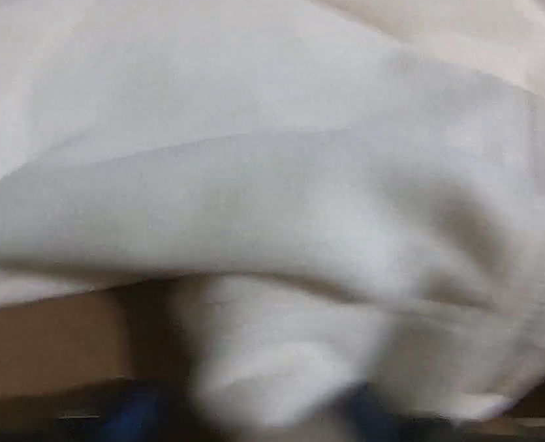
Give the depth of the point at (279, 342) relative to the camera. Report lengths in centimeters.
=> 12.7
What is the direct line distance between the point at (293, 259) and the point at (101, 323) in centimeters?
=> 7.2
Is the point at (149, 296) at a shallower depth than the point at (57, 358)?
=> no
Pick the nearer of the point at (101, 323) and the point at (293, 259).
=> point at (293, 259)
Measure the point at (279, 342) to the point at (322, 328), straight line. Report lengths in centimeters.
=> 1.3
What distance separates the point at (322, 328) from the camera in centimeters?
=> 13.0
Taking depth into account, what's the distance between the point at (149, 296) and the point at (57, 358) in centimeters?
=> 4.0
